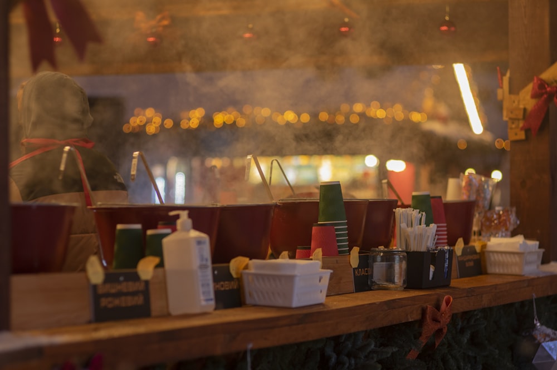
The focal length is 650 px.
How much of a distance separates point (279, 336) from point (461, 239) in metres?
1.20

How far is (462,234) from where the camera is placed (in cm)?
274

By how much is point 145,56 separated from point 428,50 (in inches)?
101

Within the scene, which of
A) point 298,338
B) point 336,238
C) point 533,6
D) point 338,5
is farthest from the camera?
point 338,5

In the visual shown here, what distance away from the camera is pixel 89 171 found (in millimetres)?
2314

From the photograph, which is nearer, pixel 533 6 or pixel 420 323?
pixel 420 323

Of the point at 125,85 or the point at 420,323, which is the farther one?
the point at 125,85

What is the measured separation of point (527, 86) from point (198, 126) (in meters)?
3.86

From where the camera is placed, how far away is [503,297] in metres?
2.40

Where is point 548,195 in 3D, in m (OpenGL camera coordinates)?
(1.28, -0.05, -3.11)

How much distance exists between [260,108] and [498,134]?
3548 millimetres

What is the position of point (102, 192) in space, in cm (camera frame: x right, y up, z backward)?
(-62, -3, -229)

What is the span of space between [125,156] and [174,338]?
5629 millimetres

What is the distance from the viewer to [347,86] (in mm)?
6270

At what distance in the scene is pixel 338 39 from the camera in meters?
5.39

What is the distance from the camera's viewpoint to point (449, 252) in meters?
2.25

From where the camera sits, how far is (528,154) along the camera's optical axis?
10.5 ft

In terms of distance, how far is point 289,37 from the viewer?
5621 mm

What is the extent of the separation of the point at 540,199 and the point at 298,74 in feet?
10.0

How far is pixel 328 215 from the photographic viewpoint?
2010 millimetres

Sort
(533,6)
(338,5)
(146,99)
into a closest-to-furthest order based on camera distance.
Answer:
1. (533,6)
2. (338,5)
3. (146,99)

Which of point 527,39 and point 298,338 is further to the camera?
point 527,39

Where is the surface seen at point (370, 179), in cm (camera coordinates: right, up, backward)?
(83, 5, -589)
